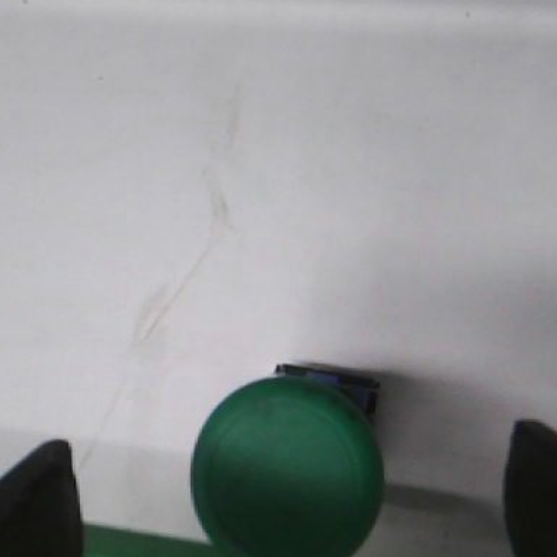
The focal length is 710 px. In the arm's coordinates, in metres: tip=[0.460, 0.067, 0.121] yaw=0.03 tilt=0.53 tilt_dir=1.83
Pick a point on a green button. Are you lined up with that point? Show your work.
Green button: pixel (287, 466)
Where the gripper would land: (320, 472)
Error right in the picture ≈ -0.007 m
Error up in the picture ≈ 0.001 m
Picture right, in the arm's axes = (cos(yaw), sin(yaw)) = (cos(0.03), sin(0.03)) = (1.000, 0.030)
Picture up, in the arm's axes = (-sin(yaw), cos(yaw)) = (-0.030, 1.000)
Move = error right × picture right + error up × picture up = -0.007 × (1.000, 0.030) + 0.001 × (-0.030, 1.000) = (-0.007, 0.001) m
Goal = tip + move = (0.460, 0.067) + (-0.007, 0.001) = (0.453, 0.068) m
Distance to move = √((-0.007)² + 0.001²) = 0.007 m
Lined up (within 0.02 m)? 0.007 < 0.02, so yes
